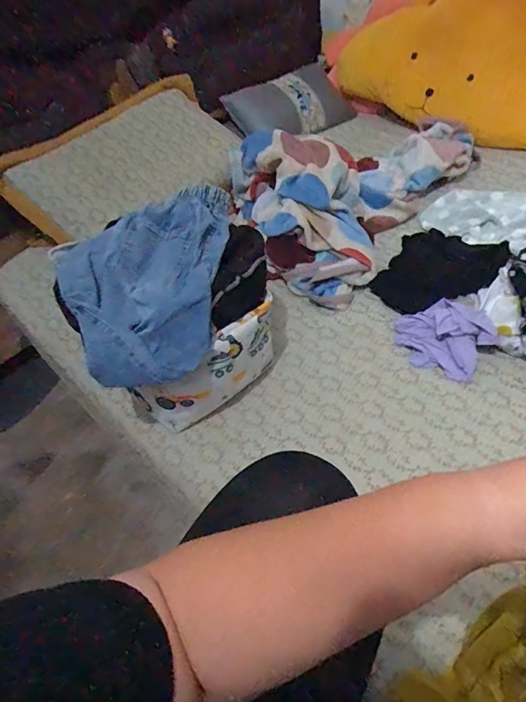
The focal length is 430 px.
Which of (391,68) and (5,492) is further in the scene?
(391,68)

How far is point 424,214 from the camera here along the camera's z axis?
3.948ft

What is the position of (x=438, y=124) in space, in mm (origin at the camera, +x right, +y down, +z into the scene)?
(573, -739, 1398)

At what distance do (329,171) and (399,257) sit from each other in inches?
11.13

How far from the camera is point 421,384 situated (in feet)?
2.875

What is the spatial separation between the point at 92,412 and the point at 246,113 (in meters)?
1.148

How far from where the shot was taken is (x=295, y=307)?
104.7cm

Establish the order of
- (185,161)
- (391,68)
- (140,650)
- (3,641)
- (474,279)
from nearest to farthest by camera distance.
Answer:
(3,641)
(140,650)
(474,279)
(185,161)
(391,68)

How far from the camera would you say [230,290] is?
0.796 meters

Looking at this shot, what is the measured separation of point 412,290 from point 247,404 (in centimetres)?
51.1

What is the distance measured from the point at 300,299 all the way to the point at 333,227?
0.665 ft

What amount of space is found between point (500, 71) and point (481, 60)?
2.74 inches

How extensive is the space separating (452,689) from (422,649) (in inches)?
2.08

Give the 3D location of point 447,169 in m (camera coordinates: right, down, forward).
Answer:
(0.541, -0.530, 1.256)

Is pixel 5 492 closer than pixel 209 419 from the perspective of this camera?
No

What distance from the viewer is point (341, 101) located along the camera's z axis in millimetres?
1551

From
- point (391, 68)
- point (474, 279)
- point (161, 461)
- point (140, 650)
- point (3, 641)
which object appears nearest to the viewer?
point (3, 641)

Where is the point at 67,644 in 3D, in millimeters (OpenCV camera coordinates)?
(-116, 174, 254)

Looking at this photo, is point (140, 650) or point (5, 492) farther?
point (5, 492)

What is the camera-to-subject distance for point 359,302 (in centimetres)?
106.3

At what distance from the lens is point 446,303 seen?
941mm

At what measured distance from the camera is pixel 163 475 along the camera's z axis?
83.9 cm

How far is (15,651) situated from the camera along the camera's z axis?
0.797 feet
